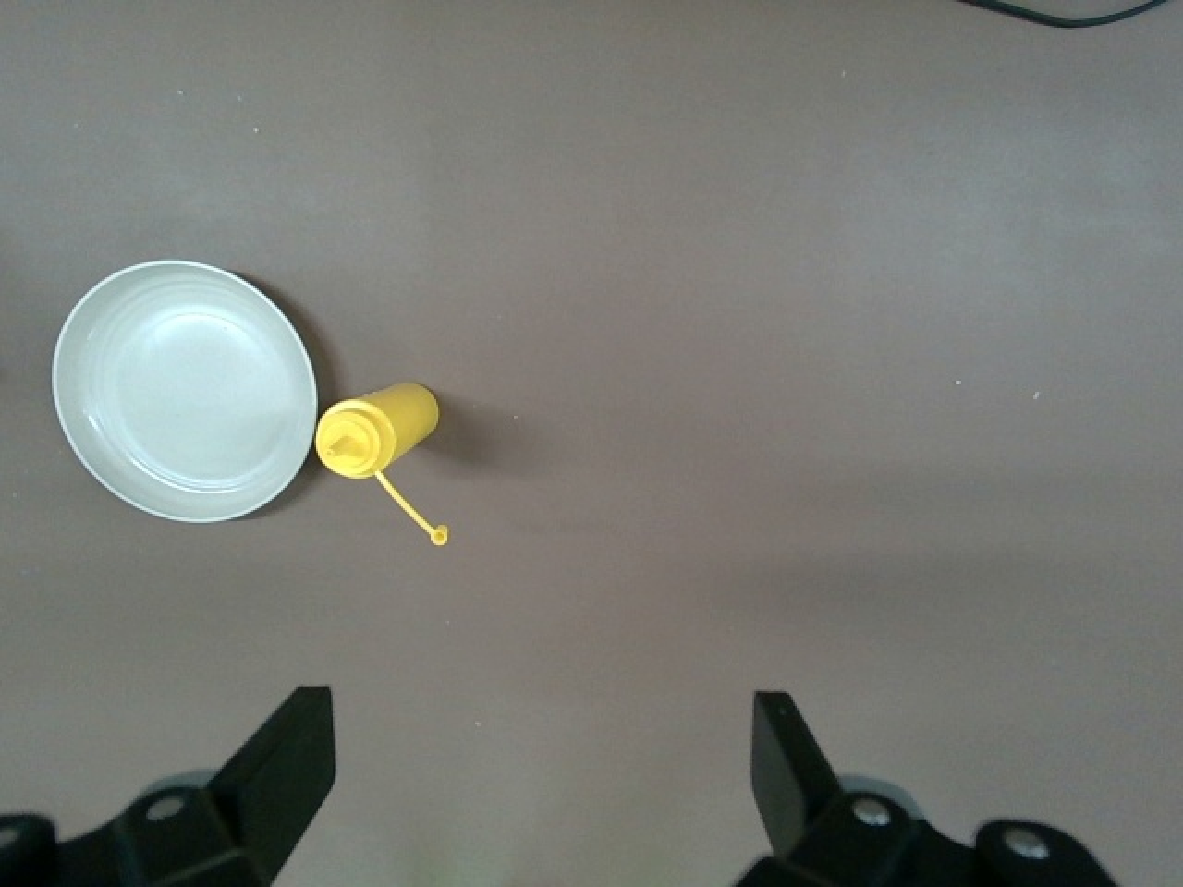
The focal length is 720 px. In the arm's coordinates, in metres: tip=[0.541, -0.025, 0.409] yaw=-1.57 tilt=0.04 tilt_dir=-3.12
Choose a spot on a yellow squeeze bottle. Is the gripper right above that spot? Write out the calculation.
Yellow squeeze bottle: at (363, 433)
Going straight down, the gripper lands at: (576, 440)
Error right in the picture: about -0.121 m
Error up in the picture: about 0.028 m
Picture right, in the arm's axes = (cos(yaw), sin(yaw)) = (cos(-1.57), sin(-1.57)) = (0.001, -1.000)
Picture up, in the arm's axes = (-sin(yaw), cos(yaw)) = (1.000, 0.001)
Move = error right * picture right + error up * picture up = -0.121 * (0.001, -1.000) + 0.028 * (1.000, 0.001) = (0.028, 0.121) m
New position = tip + move = (0.541, -0.025) + (0.028, 0.121) = (0.569, 0.096) m
Distance to move = sqrt(0.028^2 + 0.121^2) = 0.124 m
Lined up (within 0.02 m)? 0.124 >= 0.02, so no
